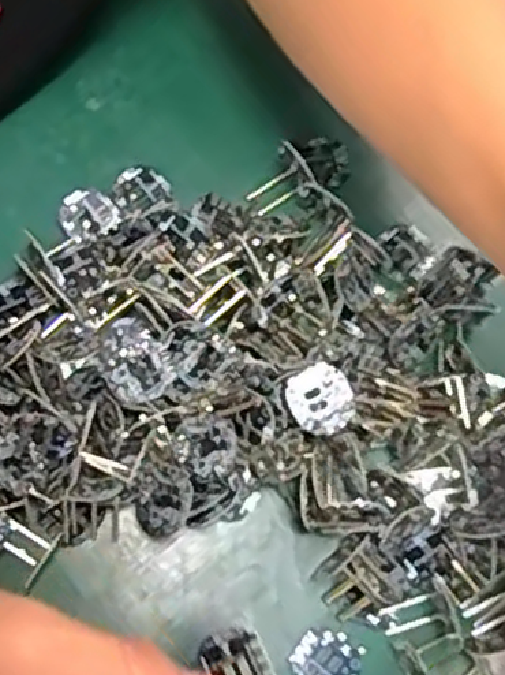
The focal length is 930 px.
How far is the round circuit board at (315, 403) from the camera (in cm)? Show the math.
Opposite edges: (320, 361), (320, 435)
Physical span ≈ 2.7 cm
Apparent span = 435 - 361 = 74 px
Distance = focal length · physical span / apparent span = 930 · 2.7 / 74 = 33.9 cm
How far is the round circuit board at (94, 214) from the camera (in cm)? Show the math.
Opposite edges: (58, 216), (121, 216)
Physical span ≈ 2.5 cm
Apparent span = 121 - 58 = 63 px
Distance = focal length · physical span / apparent span = 930 · 2.5 / 63 = 36.9 cm
